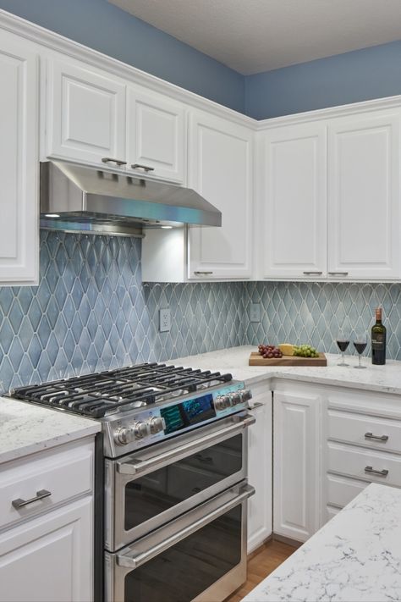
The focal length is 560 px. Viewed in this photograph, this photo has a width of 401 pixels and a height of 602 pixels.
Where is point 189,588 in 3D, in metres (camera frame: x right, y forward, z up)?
(-0.05, 2.25, -1.16)

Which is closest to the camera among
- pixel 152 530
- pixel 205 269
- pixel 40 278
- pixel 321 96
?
pixel 152 530

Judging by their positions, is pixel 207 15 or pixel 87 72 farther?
pixel 207 15

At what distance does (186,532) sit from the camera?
7.18ft

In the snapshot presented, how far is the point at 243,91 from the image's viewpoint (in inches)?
152

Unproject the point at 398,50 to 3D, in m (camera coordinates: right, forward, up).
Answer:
(1.15, 3.25, 1.46)

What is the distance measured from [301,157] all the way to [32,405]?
6.74 ft

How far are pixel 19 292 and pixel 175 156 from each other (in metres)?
1.00

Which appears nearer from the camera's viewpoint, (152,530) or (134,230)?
(152,530)

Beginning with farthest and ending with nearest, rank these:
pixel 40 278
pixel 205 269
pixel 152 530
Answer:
pixel 205 269 → pixel 40 278 → pixel 152 530

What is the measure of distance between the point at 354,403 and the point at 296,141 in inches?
60.5

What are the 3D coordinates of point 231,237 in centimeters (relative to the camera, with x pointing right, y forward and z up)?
(18, 316, 36)

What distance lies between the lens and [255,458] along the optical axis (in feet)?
9.27

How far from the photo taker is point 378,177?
2.98 m

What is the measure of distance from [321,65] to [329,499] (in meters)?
2.60

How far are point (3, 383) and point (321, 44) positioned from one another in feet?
8.60

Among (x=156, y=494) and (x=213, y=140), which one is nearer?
(x=156, y=494)

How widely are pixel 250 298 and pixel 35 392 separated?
1935 mm

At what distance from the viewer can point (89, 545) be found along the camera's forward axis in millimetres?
1896

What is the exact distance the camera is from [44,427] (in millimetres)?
1855

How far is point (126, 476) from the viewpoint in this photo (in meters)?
1.94

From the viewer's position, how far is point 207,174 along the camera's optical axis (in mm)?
2936

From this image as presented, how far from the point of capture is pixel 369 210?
3.01m
